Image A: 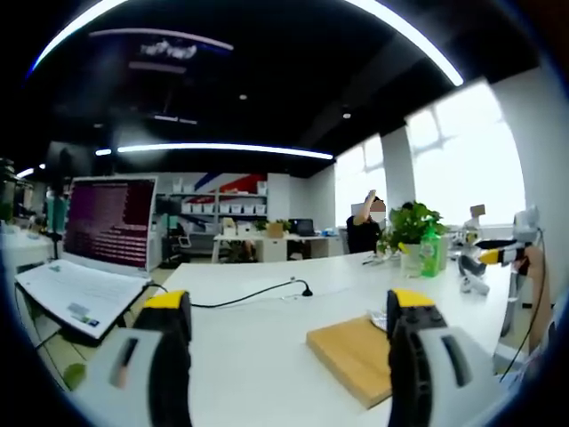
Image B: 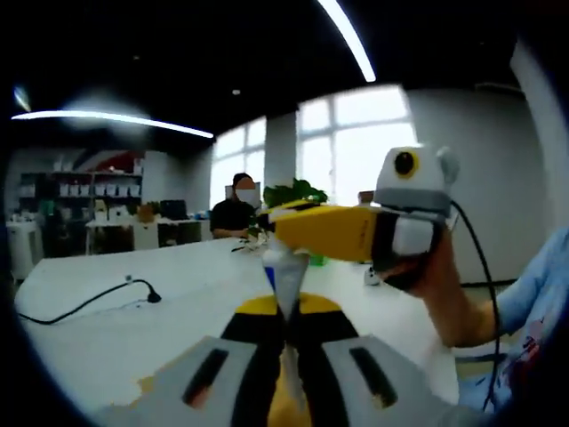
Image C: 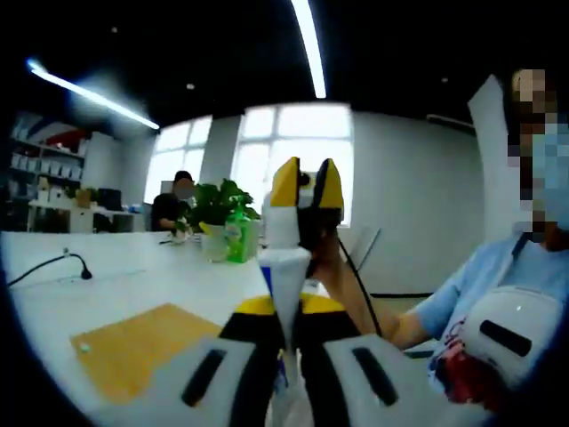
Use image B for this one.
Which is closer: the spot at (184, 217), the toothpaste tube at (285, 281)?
The toothpaste tube at (285, 281)
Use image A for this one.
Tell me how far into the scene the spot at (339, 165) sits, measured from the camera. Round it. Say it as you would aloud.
Four hundred forty-three centimetres
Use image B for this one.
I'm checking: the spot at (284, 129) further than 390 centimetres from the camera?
No
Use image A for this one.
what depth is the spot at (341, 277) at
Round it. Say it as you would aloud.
Eighty centimetres
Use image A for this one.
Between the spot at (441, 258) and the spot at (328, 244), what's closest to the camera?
The spot at (441, 258)
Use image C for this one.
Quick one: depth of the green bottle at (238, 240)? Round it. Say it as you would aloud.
Sixty-nine centimetres
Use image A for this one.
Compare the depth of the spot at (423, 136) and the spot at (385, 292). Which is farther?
The spot at (423, 136)
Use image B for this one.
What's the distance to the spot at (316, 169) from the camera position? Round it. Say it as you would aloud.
Two hundred sixty-two centimetres
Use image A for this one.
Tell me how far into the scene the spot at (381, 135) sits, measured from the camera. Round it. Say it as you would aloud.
Two hundred ninety-four centimetres
